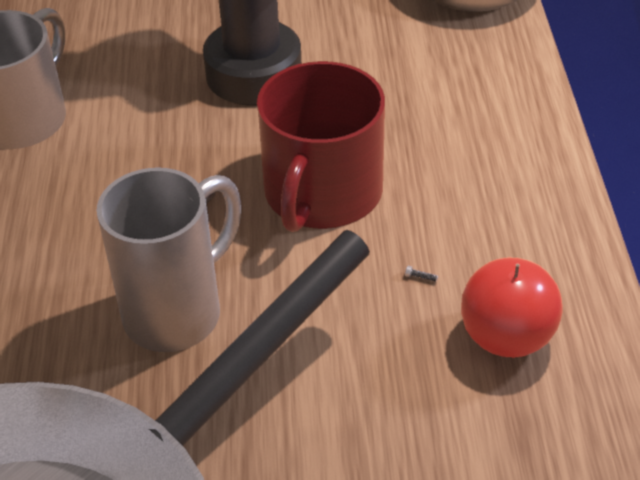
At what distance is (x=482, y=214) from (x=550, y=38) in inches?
8.77

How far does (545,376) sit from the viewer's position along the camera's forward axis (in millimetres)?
708

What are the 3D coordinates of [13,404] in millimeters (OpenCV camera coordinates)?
(-179, 96, 659)

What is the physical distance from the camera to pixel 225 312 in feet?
2.463

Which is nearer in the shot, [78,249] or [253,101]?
[78,249]

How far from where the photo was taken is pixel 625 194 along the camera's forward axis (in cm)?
167.7

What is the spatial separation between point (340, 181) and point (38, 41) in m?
0.278

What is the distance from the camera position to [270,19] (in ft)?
2.838

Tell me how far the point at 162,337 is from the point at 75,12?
398 millimetres

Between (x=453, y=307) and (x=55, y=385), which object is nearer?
(x=55, y=385)

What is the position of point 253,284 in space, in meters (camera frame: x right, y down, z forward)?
(-0.045, 0.030, 0.767)

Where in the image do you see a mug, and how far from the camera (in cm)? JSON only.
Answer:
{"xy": [328, 165], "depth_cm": 75.9}

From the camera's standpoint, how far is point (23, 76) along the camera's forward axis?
829 millimetres

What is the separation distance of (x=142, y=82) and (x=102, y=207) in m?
0.268

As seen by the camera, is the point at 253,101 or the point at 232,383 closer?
the point at 232,383

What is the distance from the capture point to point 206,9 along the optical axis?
0.993 metres

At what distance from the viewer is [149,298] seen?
69.1 cm

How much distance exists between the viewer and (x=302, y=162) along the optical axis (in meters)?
0.746
